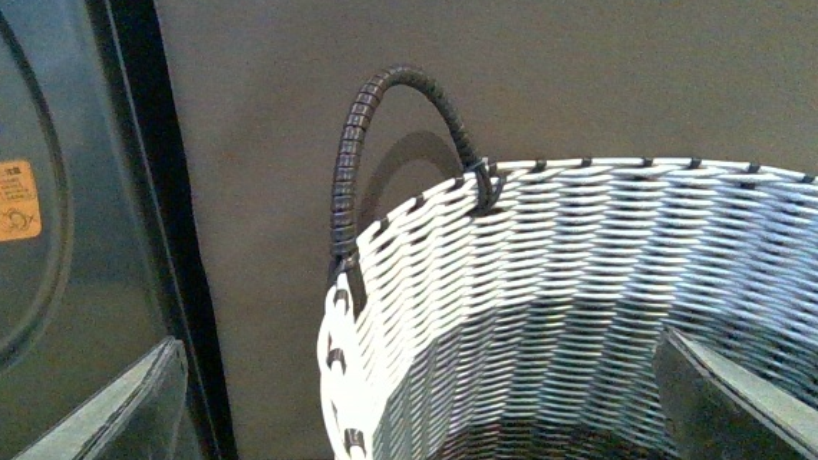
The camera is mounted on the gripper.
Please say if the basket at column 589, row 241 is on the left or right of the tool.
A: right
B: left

A

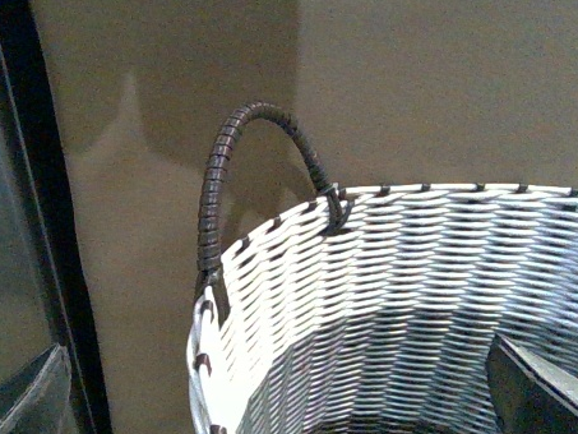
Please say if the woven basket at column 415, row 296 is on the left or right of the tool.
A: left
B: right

B

